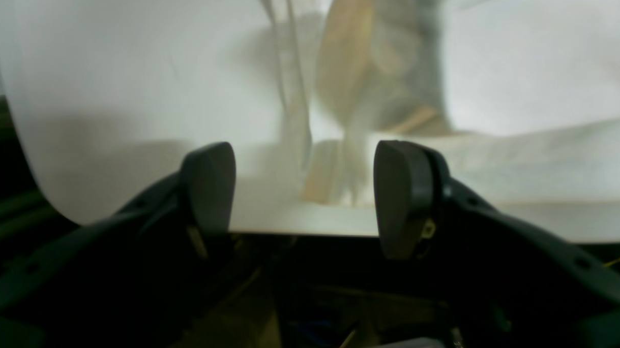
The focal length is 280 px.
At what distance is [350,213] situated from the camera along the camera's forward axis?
0.186 metres

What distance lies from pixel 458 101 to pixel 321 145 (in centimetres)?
7.9

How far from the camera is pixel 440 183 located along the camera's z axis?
0.076 metres

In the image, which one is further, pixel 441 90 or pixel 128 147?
pixel 128 147

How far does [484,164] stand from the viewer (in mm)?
147

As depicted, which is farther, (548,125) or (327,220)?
(327,220)

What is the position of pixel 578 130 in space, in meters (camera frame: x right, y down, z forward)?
(0.125, -0.020, 0.126)

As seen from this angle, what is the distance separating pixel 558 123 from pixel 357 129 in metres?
0.096

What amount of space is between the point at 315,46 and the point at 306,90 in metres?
0.024

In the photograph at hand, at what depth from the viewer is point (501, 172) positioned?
14.5 centimetres

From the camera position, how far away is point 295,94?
167mm

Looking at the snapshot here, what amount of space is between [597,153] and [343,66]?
0.425 ft

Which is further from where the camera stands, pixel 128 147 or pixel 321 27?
pixel 128 147

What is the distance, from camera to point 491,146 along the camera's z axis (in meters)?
0.142

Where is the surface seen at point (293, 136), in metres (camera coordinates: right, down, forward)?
(-0.010, -0.024, 0.178)

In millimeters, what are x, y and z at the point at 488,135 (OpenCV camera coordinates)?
(91, -19, 140)

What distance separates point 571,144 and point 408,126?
0.075 meters

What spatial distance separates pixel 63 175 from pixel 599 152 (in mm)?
365

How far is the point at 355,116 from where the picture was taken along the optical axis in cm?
16.4

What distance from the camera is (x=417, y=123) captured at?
15.2 centimetres

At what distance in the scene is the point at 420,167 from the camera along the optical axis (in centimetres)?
7.9
